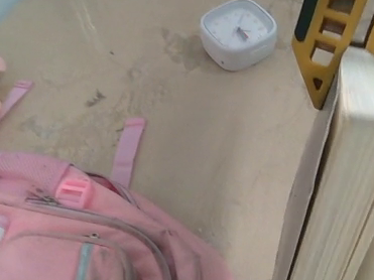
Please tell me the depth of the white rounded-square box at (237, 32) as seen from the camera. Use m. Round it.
~0.54 m
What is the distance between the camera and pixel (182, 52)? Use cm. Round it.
~59 cm
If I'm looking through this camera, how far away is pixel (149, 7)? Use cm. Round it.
~68 cm
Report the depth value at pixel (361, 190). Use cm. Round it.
~7 cm
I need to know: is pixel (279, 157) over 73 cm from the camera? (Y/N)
N
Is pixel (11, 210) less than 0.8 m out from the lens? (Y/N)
Y
